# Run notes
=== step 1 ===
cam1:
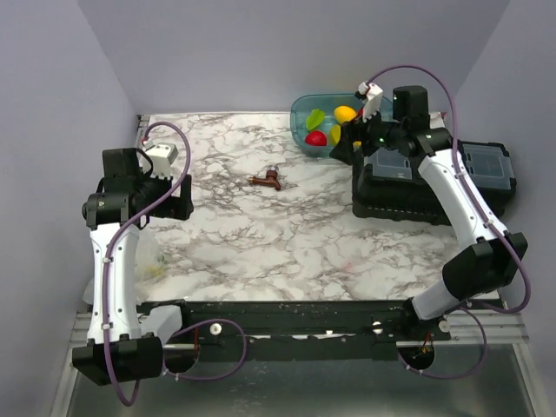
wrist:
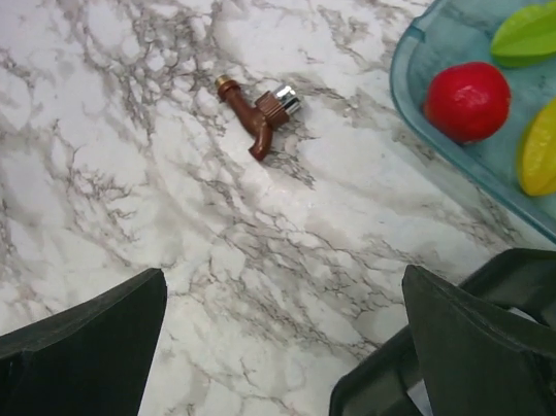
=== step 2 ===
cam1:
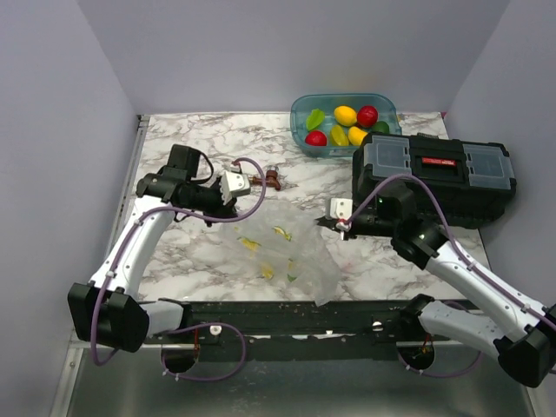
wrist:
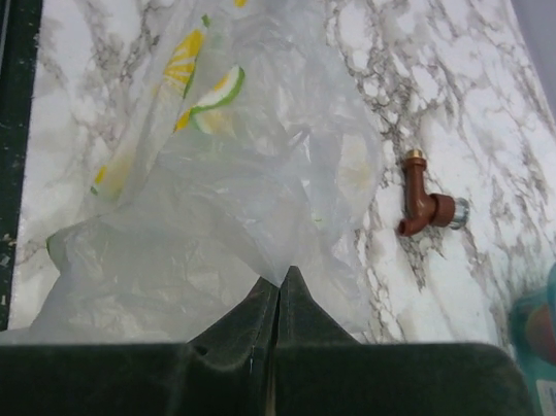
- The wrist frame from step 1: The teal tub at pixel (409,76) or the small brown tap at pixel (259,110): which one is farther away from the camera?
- The small brown tap
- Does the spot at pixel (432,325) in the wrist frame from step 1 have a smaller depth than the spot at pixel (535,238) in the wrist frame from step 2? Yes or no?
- Yes
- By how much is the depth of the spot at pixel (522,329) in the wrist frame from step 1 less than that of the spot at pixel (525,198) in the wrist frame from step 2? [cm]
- 46.5 centimetres
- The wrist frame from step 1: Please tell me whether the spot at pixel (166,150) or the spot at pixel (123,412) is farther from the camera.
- The spot at pixel (166,150)
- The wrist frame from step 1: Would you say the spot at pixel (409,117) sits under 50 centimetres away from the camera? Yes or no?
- Yes
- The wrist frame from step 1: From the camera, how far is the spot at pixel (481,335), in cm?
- Approx. 8.1 centimetres
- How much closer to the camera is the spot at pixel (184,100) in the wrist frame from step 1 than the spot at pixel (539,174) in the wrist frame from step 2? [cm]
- 8.3 centimetres
